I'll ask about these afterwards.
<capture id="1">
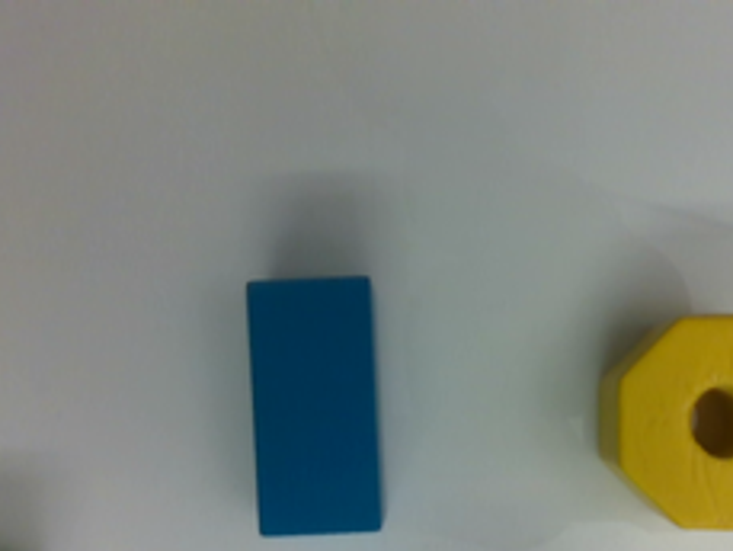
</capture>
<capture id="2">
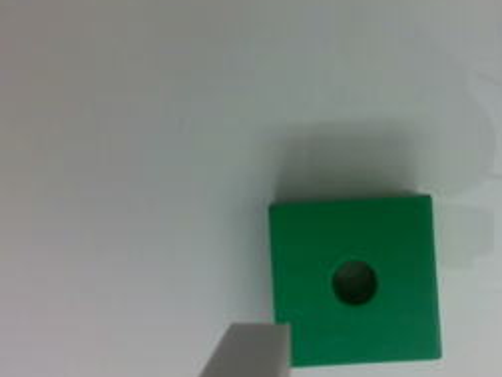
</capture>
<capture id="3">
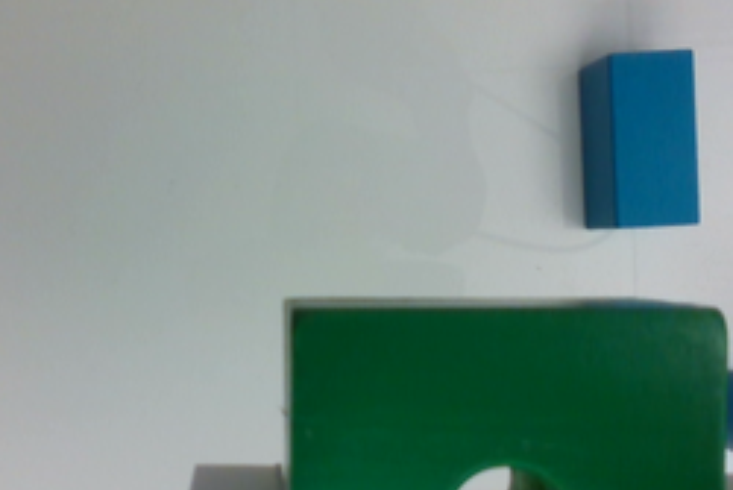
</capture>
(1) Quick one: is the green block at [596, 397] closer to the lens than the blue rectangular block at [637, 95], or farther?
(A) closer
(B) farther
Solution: A
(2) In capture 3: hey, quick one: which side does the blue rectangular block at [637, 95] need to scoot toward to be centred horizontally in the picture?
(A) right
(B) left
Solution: B
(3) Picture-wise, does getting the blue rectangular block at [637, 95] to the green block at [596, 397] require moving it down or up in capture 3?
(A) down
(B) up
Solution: A
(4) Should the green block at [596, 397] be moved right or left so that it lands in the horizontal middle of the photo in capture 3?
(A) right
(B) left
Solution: B
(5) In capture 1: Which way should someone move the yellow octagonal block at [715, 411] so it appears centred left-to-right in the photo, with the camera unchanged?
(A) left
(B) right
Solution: A
